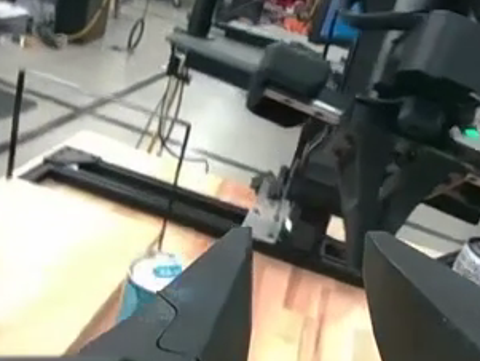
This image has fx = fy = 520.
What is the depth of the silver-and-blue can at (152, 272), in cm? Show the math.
Physical size: about 5.1 cm
Opposite edges: (122, 303), (170, 254)
Size in pixels = sqrt((170 - 122)^2 + (303 - 254)^2) = 69 px
Distance = focal length * physical size / size in pixels = 520 * 5.1 / 69 = 38.4 cm
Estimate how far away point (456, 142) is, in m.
0.293
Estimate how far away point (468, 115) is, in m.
0.285
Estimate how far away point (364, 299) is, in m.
0.665
